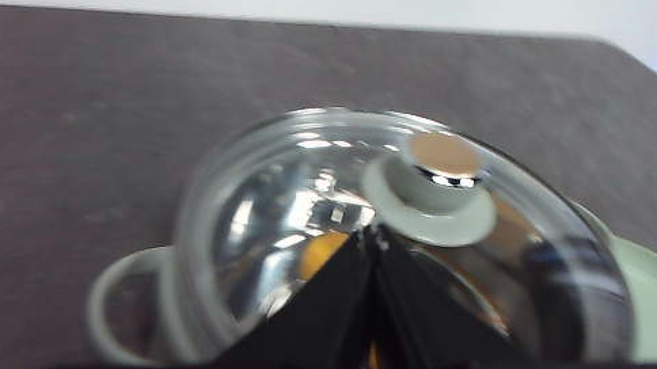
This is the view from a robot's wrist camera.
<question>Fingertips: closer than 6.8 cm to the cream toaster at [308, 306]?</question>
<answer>cream toaster not found</answer>
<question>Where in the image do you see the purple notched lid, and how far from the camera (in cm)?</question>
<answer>no purple notched lid in view</answer>
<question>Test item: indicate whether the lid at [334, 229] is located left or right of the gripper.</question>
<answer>left</answer>
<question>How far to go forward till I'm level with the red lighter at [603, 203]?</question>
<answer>no red lighter in this image</answer>
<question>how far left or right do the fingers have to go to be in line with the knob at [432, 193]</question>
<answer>2.8 cm to the right</answer>
